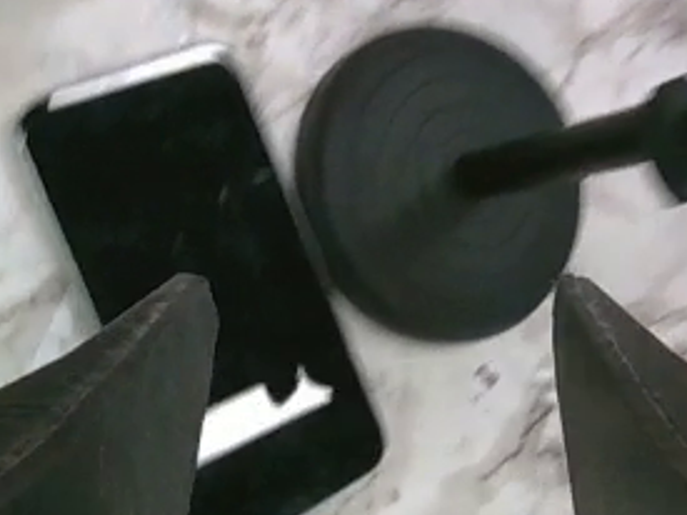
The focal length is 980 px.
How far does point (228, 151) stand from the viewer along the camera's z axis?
1.007 feet

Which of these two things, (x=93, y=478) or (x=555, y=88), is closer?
(x=93, y=478)

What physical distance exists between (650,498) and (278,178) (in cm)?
23.7

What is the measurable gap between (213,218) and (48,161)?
0.166 ft

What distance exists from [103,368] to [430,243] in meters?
0.223

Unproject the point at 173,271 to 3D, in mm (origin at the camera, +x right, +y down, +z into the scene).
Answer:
(-50, 3, 297)

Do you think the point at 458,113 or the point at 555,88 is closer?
the point at 458,113

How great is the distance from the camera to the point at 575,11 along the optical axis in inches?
15.01

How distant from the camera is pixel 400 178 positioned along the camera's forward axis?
1.047 ft

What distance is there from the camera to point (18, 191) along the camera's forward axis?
28.7cm

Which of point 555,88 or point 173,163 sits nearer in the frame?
point 173,163

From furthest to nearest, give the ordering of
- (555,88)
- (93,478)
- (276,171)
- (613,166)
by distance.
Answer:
(555,88) → (276,171) → (613,166) → (93,478)

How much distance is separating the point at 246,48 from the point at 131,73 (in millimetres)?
39

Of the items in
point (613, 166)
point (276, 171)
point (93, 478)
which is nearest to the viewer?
point (93, 478)

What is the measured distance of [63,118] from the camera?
0.288 meters

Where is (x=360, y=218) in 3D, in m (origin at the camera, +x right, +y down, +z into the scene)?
(0.006, -0.013, 0.315)

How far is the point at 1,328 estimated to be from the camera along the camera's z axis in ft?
0.929

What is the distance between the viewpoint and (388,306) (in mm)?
322

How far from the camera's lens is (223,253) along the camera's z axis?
0.304m

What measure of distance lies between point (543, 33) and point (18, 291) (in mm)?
214

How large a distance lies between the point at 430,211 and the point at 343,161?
0.034 m

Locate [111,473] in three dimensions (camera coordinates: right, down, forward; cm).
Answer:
(-2.3, 2.2, 10.4)

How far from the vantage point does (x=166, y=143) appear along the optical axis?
29.9 centimetres
